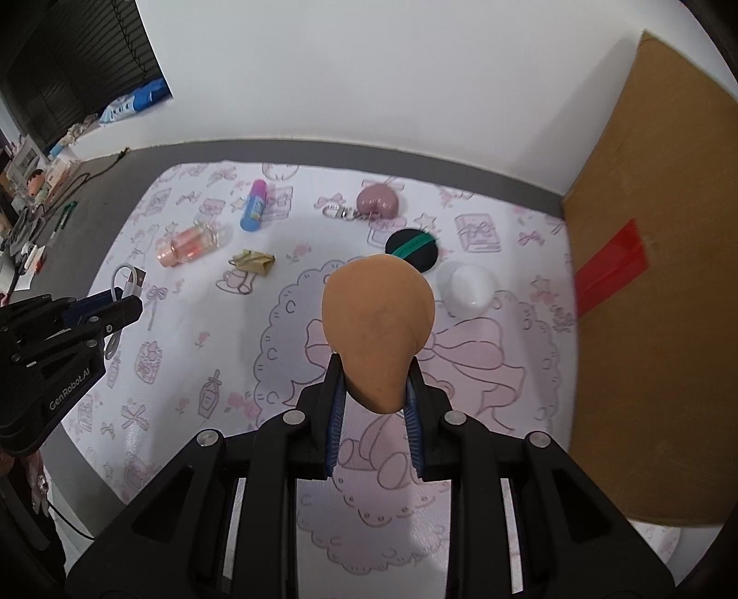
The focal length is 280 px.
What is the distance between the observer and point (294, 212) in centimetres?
26.2

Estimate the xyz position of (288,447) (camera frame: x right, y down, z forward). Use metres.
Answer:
(-0.023, 0.043, 0.068)

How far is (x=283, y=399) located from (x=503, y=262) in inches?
8.41

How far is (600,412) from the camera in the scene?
138mm

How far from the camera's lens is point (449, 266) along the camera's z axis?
0.759 ft

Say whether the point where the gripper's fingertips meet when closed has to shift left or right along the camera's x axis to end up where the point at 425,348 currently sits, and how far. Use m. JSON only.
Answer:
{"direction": "right", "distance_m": 0.039}

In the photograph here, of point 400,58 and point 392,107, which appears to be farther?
point 392,107

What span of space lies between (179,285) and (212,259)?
0.044 m

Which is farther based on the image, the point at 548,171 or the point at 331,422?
the point at 548,171

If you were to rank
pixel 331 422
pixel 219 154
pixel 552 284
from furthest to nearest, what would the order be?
pixel 219 154
pixel 552 284
pixel 331 422

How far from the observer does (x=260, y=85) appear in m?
0.243

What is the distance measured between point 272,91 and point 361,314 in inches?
11.71

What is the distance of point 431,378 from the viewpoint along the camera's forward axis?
0.194m

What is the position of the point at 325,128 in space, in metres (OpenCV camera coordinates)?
(-0.054, -0.195, 0.293)

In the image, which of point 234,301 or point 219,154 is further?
point 219,154

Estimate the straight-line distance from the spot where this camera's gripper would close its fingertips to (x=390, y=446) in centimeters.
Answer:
8.4

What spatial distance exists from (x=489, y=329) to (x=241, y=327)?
199 mm

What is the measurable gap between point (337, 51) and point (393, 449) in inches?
13.42

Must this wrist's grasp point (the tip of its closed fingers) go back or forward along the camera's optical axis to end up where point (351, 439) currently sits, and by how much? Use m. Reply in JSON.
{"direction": "forward", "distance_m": 0.049}

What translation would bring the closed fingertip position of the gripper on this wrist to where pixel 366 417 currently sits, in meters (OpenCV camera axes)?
(-0.005, 0.050, 0.056)

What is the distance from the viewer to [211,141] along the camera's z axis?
1.105 ft

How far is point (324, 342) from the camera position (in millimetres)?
208

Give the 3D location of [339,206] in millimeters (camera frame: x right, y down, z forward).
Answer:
(-30, -83, 262)

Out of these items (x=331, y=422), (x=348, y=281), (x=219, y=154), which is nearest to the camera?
(x=331, y=422)

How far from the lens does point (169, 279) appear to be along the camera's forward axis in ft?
0.776

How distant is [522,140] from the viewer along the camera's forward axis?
0.230 metres

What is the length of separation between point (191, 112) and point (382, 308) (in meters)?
0.413
